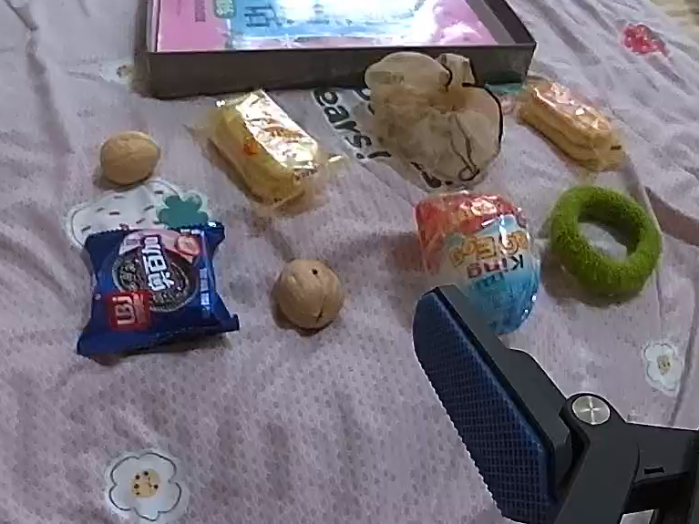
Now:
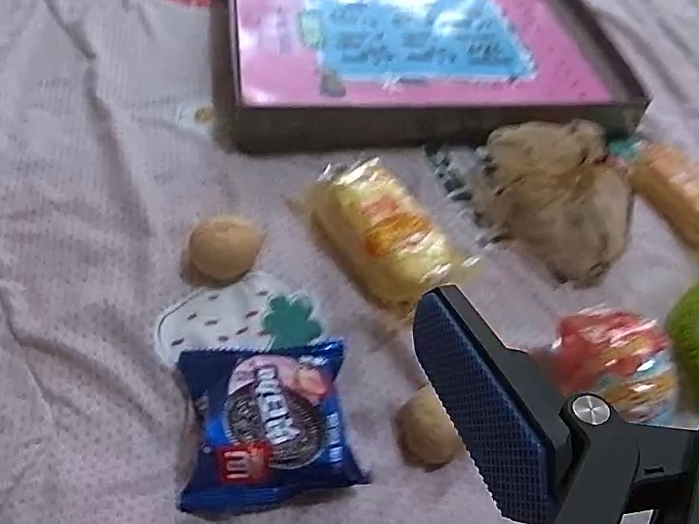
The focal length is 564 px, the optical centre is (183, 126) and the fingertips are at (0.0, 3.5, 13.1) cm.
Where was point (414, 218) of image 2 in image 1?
[290, 131]
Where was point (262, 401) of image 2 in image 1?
[146, 260]
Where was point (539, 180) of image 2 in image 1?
[405, 98]
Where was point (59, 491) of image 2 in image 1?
out of view
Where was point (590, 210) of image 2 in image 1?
[457, 122]
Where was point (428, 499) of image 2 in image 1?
[300, 355]
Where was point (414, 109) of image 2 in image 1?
[303, 53]
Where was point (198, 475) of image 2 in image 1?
[91, 322]
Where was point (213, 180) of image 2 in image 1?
[127, 116]
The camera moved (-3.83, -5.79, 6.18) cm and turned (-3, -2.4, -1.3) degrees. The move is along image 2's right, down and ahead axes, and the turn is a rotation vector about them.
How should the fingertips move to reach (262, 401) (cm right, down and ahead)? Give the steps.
In image 1: (146, 260)
Lens distortion: too large to triangulate
Depth ≈ 19.7 cm
Right of the camera ≈ 3.0 cm
Down from the camera ≈ 10.6 cm
Offset = (right, down, depth) - fingertips = (3.0, 10.6, 19.7) - (0.0, 3.5, 13.1) = (3.0, 7.1, 6.6) cm
Between the fingers? no
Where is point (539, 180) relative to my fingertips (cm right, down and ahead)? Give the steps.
In image 1: (405, 98)
Lens distortion: too large to triangulate
Depth ≈ 25.0 cm
Right of the camera ≈ 18.4 cm
Down from the camera ≈ 2.8 cm
Offset = (right, down, depth) - fingertips = (18.4, 2.8, 25.0) - (0.0, 3.5, 13.1) = (18.4, -0.7, 11.9) cm
Between the fingers? no
